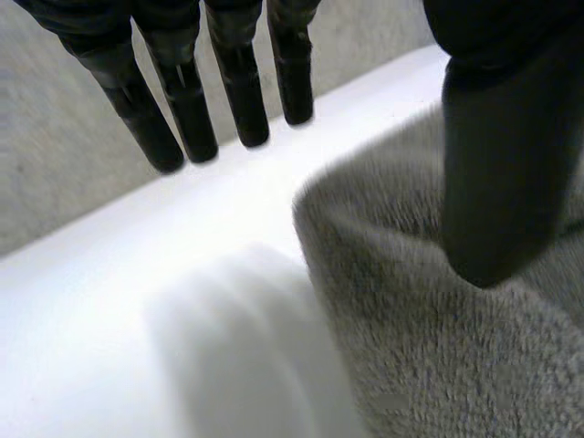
- Which is closer: point 232,204, point 42,142?
- Point 232,204
- Which is closer: point 286,278, point 70,297?
- Point 286,278
- Which is closer: point 331,15, point 241,398?
- Point 241,398
